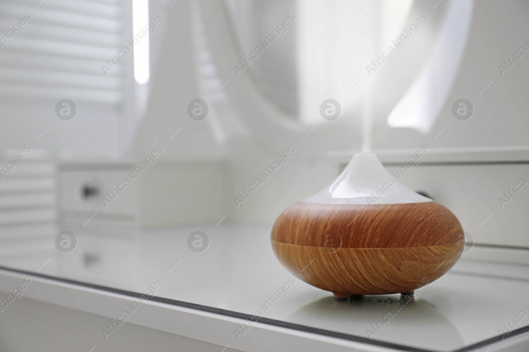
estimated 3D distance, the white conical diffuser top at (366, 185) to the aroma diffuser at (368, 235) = 0.06 m
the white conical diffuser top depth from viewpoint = 0.67 m
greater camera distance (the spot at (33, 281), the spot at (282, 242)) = the spot at (33, 281)
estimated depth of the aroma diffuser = 0.62 m
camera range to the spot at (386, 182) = 0.68 m
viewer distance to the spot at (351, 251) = 0.62 m
